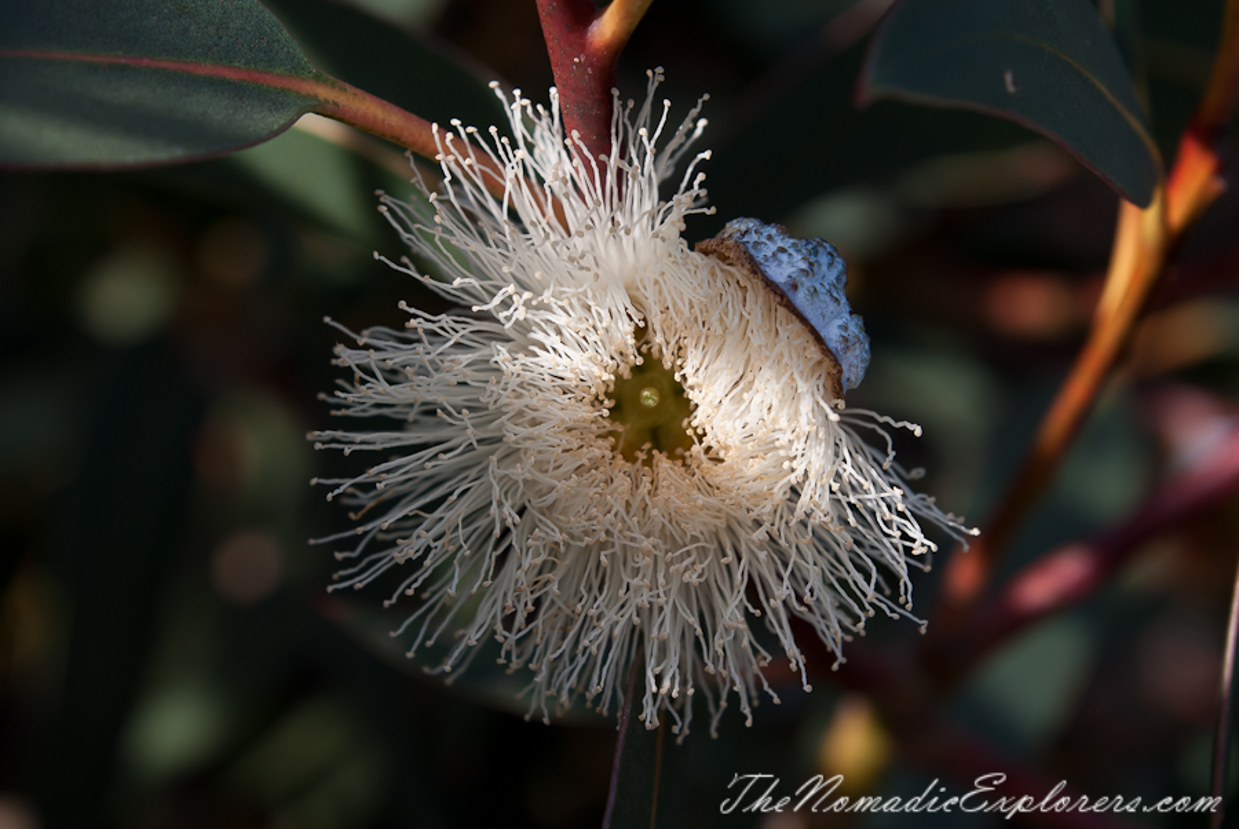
I'd like the distance from the camera to the blue-grey operculum cap seen at x=800, y=288. I'd estimate 89 millimeters.
I'd like the distance from the camera to the eucalyptus flower. I'd estimate 103 millimeters.
I'd like the distance from the camera to the flower center. I'd estimate 103 millimeters.
I'd like the distance from the camera to the spot at pixel x=526, y=391. I'd estimate 99 millimeters.
I'd like the distance from the camera to the spot at pixel x=913, y=142. I'd estimate 137 millimeters.
I'd like the distance from the camera to the spot at pixel x=745, y=474. I'd estimate 99 millimeters.
